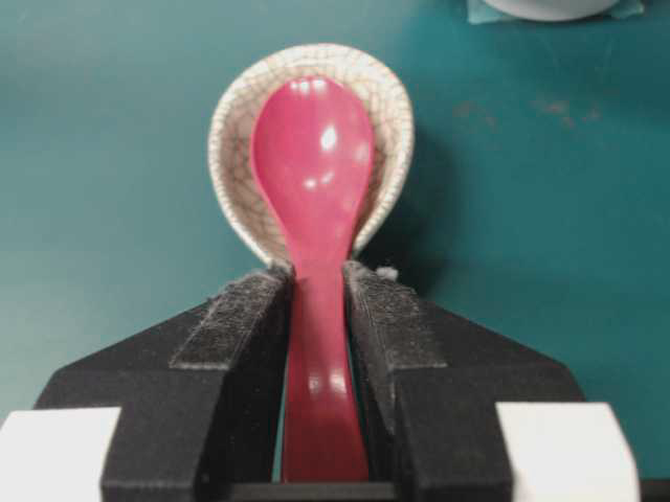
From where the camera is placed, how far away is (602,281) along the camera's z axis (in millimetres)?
194

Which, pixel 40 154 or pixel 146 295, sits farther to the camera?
pixel 40 154

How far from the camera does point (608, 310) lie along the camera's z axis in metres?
0.189

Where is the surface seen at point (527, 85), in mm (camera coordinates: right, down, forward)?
(69, -62, 240)

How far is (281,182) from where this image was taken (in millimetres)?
199

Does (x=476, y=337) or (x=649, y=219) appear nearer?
(x=476, y=337)

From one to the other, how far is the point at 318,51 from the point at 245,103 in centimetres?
2.9

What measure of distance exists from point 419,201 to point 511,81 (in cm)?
6.3

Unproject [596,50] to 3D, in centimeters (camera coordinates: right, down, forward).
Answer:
(9.6, -7.6, 24.6)

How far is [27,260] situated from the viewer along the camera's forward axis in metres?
0.221

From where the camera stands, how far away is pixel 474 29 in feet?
0.851

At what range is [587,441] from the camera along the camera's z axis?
0.075 meters

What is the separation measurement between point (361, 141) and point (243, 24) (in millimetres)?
109

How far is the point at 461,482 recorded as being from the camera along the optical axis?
0.232ft

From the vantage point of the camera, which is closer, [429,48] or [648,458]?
[648,458]

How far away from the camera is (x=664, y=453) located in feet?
0.544

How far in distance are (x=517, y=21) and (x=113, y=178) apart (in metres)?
0.161

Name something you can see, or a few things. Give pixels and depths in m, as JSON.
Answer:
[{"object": "spoon", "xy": [315, 157], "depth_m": 0.202}]
